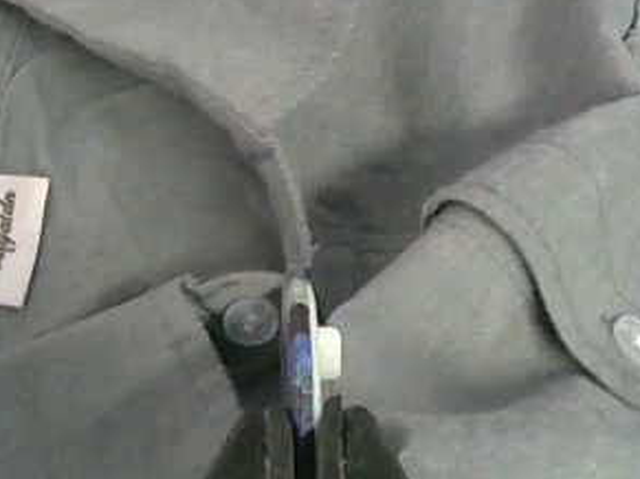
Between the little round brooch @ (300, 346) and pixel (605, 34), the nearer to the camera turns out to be the little round brooch @ (300, 346).
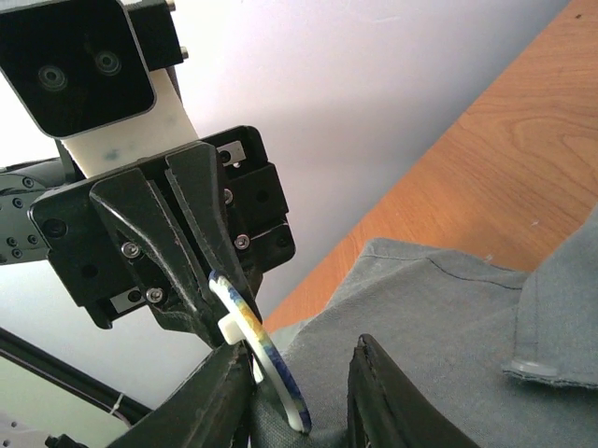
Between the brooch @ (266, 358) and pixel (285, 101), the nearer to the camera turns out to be the brooch @ (266, 358).
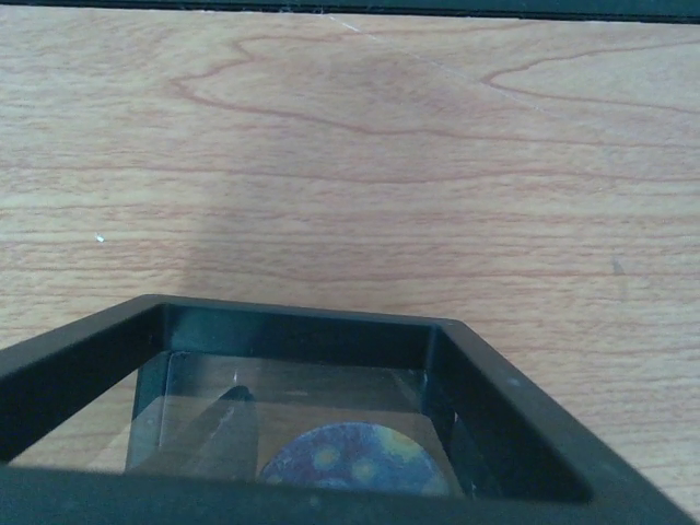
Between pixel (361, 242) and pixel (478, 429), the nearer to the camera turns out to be pixel (478, 429).
